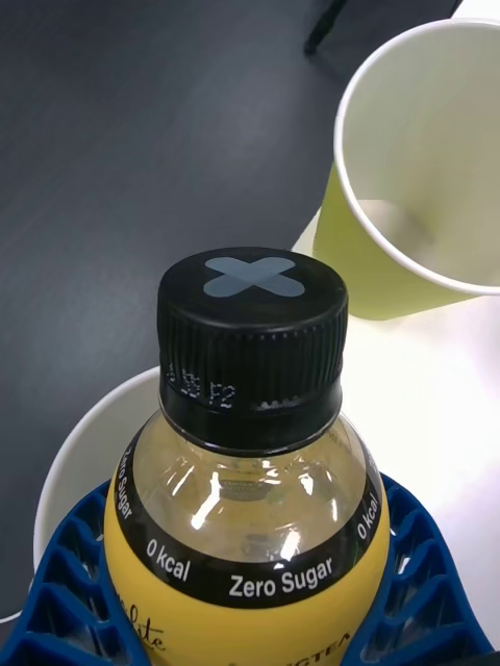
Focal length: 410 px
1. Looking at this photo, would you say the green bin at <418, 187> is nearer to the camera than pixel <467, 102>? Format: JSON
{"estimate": false}
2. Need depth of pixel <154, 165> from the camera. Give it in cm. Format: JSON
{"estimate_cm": 112.7}
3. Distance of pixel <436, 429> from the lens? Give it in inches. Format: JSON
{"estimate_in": 18.9}
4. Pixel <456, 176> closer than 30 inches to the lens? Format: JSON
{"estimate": true}
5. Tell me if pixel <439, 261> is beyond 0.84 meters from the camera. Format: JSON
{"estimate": false}
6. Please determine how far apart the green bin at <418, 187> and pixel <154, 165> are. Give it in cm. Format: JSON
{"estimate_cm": 85.1}
